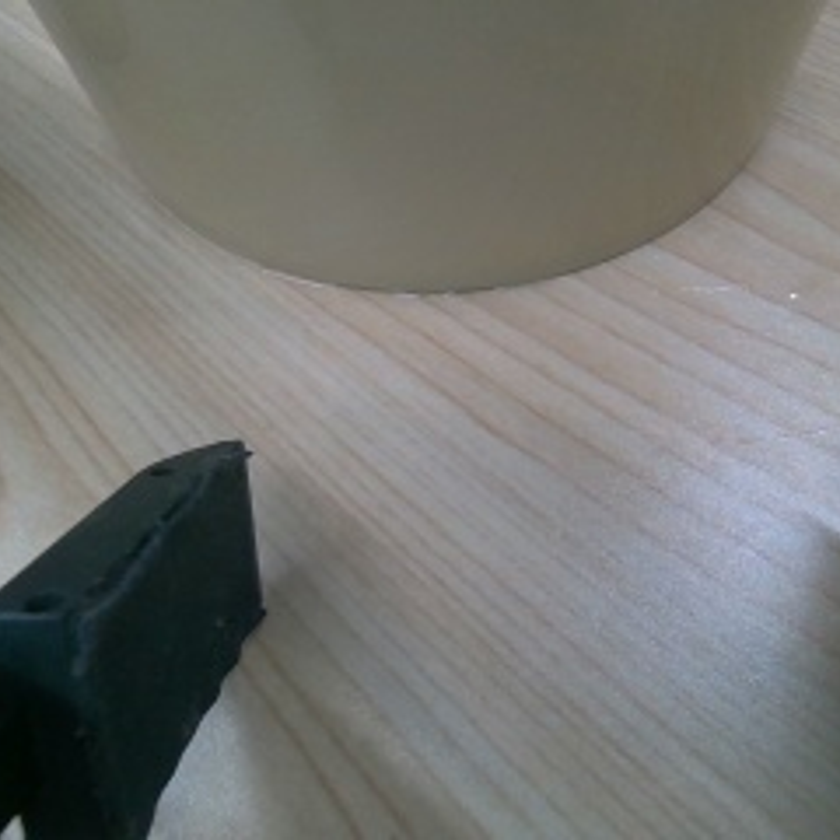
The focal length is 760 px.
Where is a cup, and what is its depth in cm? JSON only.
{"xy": [404, 145], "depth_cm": 9.7}
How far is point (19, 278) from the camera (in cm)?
12.6
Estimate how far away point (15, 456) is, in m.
0.110
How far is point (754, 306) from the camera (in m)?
0.122
